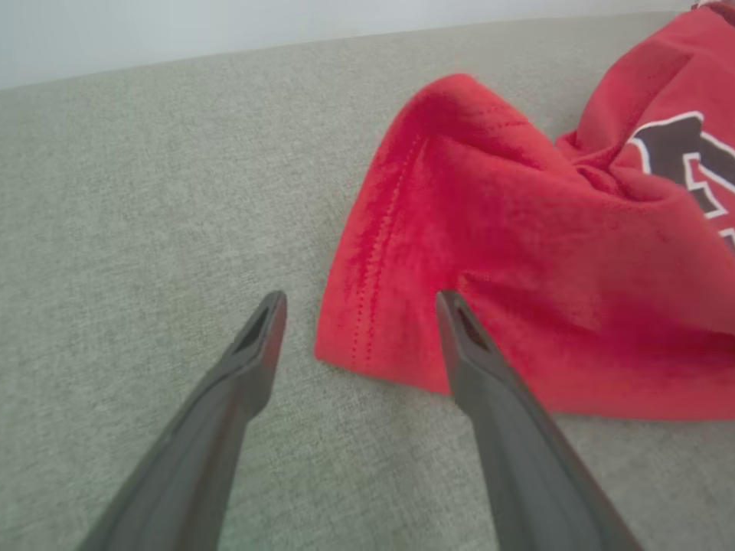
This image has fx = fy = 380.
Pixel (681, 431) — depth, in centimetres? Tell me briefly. The camera sees pixel (681, 431) at a depth of 13.2 centimetres.
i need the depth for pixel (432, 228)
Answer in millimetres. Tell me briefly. The range from the camera to pixel (432, 228) is 129 millimetres.
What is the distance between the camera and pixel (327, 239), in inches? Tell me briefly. Looking through the camera, pixel (327, 239) is about 6.2 inches away.
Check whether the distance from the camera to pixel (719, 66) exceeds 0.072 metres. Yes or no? yes
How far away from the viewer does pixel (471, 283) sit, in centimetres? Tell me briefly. Pixel (471, 283) sits 13.0 centimetres from the camera.
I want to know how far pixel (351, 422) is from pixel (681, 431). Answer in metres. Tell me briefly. The distance separating pixel (351, 422) and pixel (681, 431) is roughly 0.123 metres.
